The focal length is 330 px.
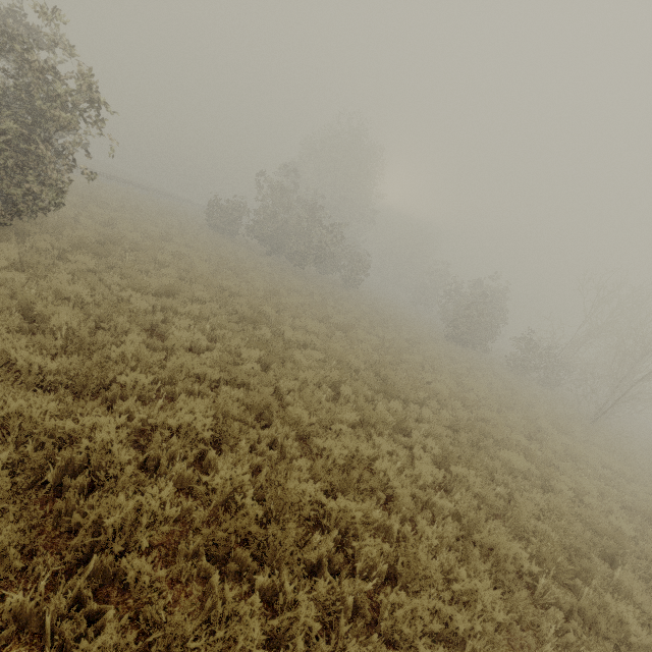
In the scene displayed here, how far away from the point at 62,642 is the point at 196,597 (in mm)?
1091

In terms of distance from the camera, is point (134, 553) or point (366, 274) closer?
point (134, 553)

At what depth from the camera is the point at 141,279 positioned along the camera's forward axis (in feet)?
29.7

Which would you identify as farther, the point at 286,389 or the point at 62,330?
the point at 286,389

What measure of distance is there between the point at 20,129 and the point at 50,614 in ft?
35.1

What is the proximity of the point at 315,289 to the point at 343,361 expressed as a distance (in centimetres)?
1090

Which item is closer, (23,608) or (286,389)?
(23,608)

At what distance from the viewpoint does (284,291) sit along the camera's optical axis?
16.4m

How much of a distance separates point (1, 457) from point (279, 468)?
3133mm

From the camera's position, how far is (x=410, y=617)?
3.62m

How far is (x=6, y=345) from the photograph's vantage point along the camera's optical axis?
4578 millimetres

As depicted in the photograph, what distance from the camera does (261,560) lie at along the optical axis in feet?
12.8

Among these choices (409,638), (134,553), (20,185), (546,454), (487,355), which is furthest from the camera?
(487,355)

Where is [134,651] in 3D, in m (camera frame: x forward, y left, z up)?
(2.64, 1.55, -2.63)

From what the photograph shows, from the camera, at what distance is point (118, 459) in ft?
13.0

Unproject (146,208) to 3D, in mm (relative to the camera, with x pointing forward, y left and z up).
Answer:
(24797, 13677, 8950)

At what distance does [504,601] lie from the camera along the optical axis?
4.61m

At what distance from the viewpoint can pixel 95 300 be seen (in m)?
7.79

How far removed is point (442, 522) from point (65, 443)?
19.0 ft

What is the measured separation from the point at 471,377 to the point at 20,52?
19.9 meters

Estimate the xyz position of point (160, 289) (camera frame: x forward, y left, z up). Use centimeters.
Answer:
(992, 504, 110)

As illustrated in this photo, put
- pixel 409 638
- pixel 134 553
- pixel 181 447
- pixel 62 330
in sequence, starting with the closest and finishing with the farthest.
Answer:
1. pixel 134 553
2. pixel 409 638
3. pixel 181 447
4. pixel 62 330
